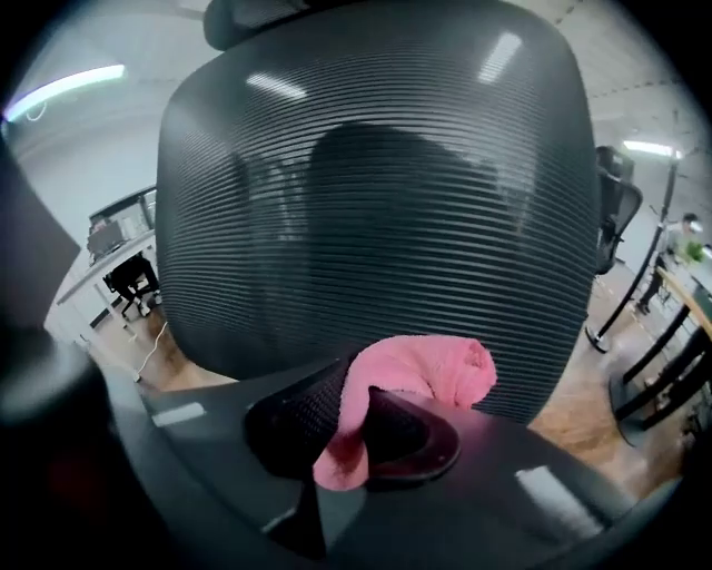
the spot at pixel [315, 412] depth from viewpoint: 7 cm
